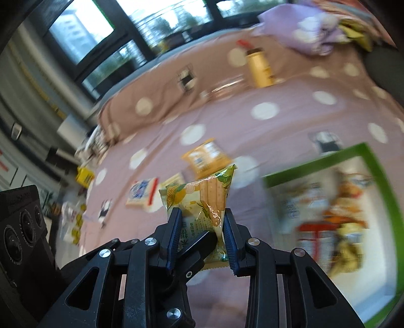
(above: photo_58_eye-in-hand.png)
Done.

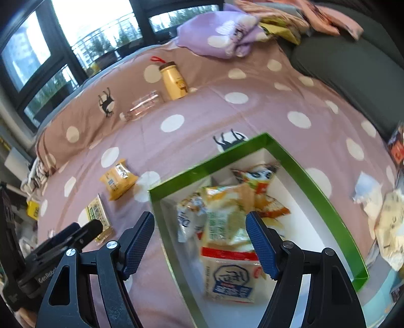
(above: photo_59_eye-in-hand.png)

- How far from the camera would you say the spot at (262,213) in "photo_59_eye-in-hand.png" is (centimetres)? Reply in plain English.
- The distance from the camera to the spot at (262,213) in "photo_59_eye-in-hand.png" comes out to 18.2 centimeters.
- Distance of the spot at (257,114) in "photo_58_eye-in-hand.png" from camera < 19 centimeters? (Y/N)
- N
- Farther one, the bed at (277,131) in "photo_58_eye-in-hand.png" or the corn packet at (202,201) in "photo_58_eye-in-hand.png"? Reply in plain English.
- Checking the bed at (277,131) in "photo_58_eye-in-hand.png" against the corn packet at (202,201) in "photo_58_eye-in-hand.png", the farther from the camera turns out to be the bed.
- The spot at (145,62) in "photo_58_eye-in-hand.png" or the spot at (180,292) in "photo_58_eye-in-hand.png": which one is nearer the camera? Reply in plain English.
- Measured from the camera, the closer of the spot at (145,62) in "photo_58_eye-in-hand.png" and the spot at (180,292) in "photo_58_eye-in-hand.png" is the spot at (180,292) in "photo_58_eye-in-hand.png".
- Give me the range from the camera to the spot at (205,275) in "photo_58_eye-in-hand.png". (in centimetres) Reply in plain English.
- Seen from the camera, the spot at (205,275) in "photo_58_eye-in-hand.png" lies at a depth of 21.3 centimeters.
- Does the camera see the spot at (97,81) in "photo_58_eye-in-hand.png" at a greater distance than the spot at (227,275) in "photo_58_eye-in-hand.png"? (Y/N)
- Y
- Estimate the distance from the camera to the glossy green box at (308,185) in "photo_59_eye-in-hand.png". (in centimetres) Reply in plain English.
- The depth of the glossy green box at (308,185) in "photo_59_eye-in-hand.png" is 17.0 centimeters.
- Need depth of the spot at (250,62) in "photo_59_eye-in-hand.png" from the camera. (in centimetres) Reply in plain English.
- The camera sees the spot at (250,62) in "photo_59_eye-in-hand.png" at a depth of 48.9 centimeters.
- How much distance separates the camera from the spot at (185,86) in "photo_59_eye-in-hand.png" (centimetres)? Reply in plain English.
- The spot at (185,86) in "photo_59_eye-in-hand.png" appears at a camera distance of 47.6 centimeters.
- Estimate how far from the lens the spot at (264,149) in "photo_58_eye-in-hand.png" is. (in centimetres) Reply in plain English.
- Relative to the camera, the spot at (264,149) in "photo_58_eye-in-hand.png" sits at a depth of 29.9 centimeters.
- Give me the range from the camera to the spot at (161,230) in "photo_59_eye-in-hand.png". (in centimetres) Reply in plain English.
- The distance between the lens and the spot at (161,230) in "photo_59_eye-in-hand.png" is 18.1 centimeters.
